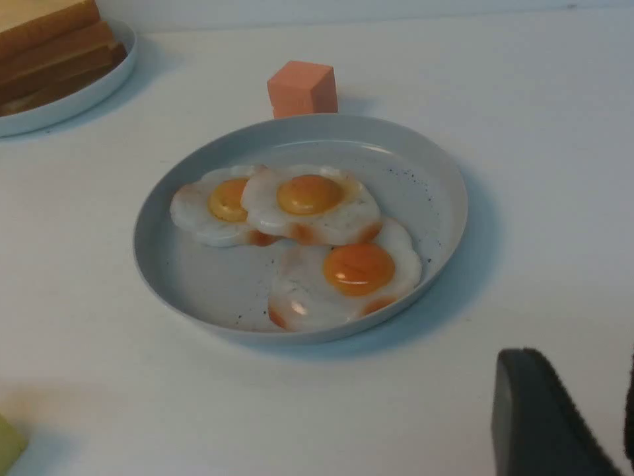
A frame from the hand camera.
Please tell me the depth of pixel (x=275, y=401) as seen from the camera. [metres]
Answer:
0.27 metres
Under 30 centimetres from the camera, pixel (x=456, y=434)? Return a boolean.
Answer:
true
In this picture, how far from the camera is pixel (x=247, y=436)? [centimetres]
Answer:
26 centimetres
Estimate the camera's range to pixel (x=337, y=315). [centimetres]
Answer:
29 centimetres
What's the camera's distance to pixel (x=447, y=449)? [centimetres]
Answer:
24 centimetres
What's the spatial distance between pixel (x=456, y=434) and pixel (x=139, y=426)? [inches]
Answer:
5 inches
